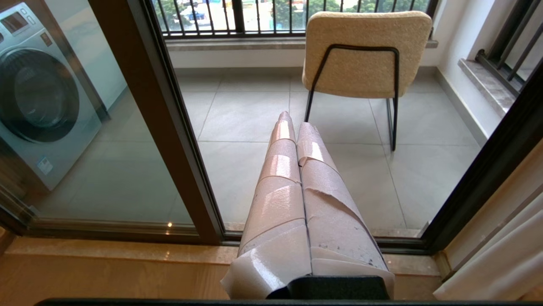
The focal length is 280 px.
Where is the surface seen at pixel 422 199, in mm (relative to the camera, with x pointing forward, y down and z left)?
(1465, 213, -813)

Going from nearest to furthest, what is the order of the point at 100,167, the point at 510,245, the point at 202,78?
the point at 510,245 → the point at 100,167 → the point at 202,78

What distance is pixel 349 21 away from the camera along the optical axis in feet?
3.92

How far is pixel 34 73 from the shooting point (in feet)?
2.29

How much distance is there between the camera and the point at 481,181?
0.85 metres

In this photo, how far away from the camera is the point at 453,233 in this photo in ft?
3.37

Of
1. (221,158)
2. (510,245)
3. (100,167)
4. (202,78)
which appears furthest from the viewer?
(202,78)

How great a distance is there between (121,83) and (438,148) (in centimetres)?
176.1

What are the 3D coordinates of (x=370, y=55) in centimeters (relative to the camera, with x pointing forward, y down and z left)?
(130.6, -50.4, -47.3)

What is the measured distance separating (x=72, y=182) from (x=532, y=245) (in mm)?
1505

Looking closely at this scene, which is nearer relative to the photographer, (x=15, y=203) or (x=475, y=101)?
(x=15, y=203)

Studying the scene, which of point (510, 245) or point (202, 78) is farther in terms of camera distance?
point (202, 78)

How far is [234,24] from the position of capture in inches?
88.80

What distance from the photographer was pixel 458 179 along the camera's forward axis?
1.54 metres

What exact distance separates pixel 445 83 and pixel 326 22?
4.653ft

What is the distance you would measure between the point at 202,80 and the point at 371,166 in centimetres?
160.4

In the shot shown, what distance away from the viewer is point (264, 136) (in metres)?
1.87

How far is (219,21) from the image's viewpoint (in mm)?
2246

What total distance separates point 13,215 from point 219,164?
102.2cm

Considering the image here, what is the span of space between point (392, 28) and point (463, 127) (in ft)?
3.48

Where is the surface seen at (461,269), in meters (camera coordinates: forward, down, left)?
(0.941, 0.379, -0.661)

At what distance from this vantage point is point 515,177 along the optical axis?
0.74m

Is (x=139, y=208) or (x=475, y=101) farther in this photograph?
(x=475, y=101)
